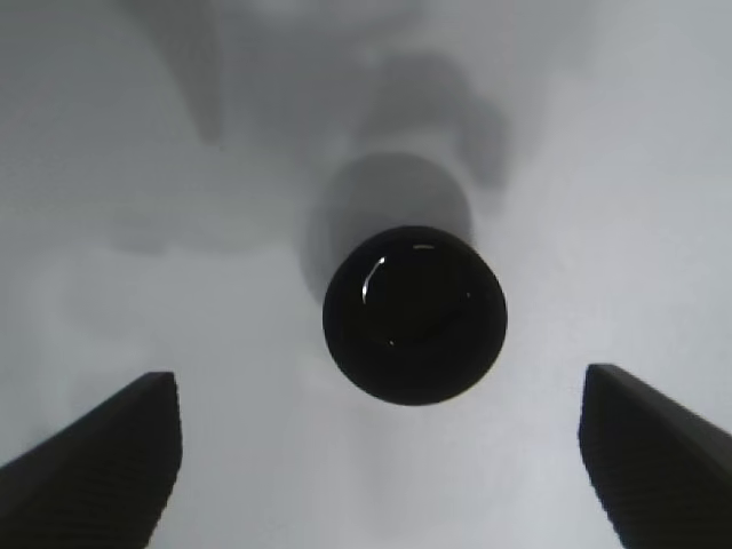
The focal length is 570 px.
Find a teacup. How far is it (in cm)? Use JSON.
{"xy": [414, 315], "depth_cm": 17.4}
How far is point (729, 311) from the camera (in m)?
0.183
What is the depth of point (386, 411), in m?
0.195
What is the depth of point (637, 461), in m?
0.098
